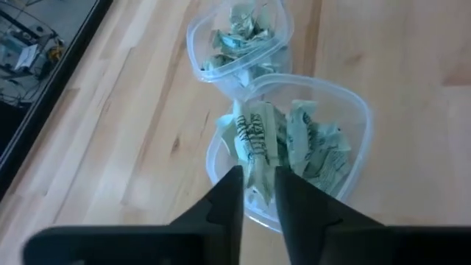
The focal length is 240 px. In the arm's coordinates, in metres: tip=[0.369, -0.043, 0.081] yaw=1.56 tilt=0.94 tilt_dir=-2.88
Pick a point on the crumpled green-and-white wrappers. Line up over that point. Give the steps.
Crumpled green-and-white wrappers: pixel (283, 143)
Where the gripper would land: (288, 213)
Gap right in the image: about 0.010 m, after correcting for the viewing angle (in raw pixels, the point is left of the landing spot)
Gap up in the image: about 0.029 m
Image right, in the arm's axes = (cos(yaw), sin(yaw)) = (cos(1.56), sin(1.56)) = (0.011, 1.000)
Image up, in the arm's axes = (-sin(yaw), cos(yaw)) = (-1.000, 0.011)
Move = gap right * image right + gap up * image up = 0.010 * (0.011, 1.000) + 0.029 * (-1.000, 0.011) = (-0.029, 0.010) m
Goal = tip + move = (0.369, -0.043) + (-0.029, 0.010) = (0.340, -0.033) m
Distance to move = sqrt((-0.029)^2 + 0.010^2) = 0.031 m
Already lined up (within 0.02 m)? 0.031 >= 0.02, so no
